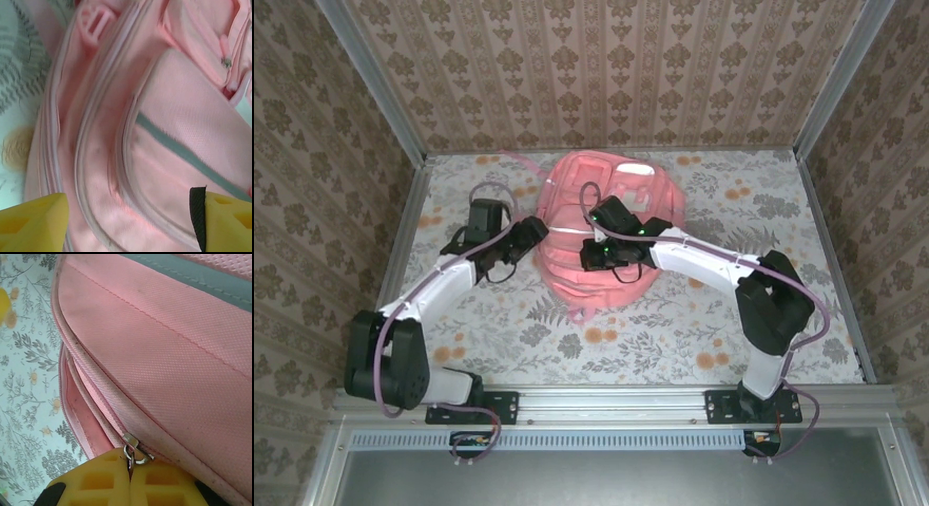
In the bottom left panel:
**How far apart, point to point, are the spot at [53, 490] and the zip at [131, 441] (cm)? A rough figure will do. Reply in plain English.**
The straight-line distance between the spot at [53, 490] and the zip at [131, 441] is 3 cm.

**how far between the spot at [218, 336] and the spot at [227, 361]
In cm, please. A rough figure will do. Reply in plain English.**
The spot at [227, 361] lies at a distance from the spot at [218, 336] of about 1 cm.

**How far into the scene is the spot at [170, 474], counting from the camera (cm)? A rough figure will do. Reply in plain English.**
In this image, the depth of the spot at [170, 474] is roughly 7 cm.

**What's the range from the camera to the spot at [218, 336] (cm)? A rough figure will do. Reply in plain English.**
The spot at [218, 336] sits 8 cm from the camera.

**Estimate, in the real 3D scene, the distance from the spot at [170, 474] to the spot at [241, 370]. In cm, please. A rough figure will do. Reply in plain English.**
Straight-line distance, the spot at [170, 474] to the spot at [241, 370]: 4 cm.

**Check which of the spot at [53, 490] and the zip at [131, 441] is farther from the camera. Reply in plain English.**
Of the spot at [53, 490] and the zip at [131, 441], the more remote from the camera is the zip at [131, 441].

